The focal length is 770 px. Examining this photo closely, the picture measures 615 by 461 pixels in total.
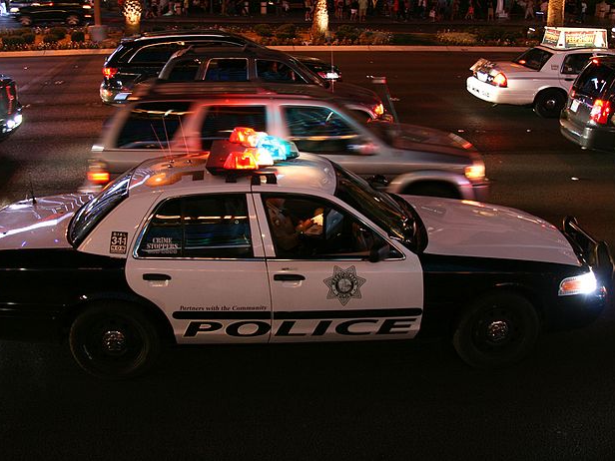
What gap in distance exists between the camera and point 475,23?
39043 millimetres

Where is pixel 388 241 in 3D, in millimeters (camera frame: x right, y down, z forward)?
(588, 83, 5633)

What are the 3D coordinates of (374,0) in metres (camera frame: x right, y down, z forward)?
(3.62, -12.40, 41.89)

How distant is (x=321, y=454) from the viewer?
499 cm

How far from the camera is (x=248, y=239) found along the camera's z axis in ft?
18.2

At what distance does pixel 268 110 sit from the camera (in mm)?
8482

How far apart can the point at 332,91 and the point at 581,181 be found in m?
4.15

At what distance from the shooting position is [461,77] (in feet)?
70.8

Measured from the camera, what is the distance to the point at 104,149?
816 cm

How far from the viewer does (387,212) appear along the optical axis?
6186 millimetres

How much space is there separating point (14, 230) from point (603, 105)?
954 cm

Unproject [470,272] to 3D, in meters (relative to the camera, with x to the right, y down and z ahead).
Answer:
(1.19, 0.31, 5.72)

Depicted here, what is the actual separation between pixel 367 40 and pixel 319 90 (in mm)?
20397

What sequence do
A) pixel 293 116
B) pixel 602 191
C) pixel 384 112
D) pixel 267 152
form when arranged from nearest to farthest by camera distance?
pixel 267 152 < pixel 293 116 < pixel 602 191 < pixel 384 112

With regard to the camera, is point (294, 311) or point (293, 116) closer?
point (294, 311)

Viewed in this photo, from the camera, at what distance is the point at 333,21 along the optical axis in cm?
3845

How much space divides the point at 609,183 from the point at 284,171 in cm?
714

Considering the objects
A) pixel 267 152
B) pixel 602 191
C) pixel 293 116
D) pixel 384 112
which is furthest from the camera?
pixel 384 112

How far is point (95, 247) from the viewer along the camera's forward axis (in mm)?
5550

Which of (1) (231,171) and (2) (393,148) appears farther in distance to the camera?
(2) (393,148)

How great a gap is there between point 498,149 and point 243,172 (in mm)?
8634

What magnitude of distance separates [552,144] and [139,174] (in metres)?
9.78
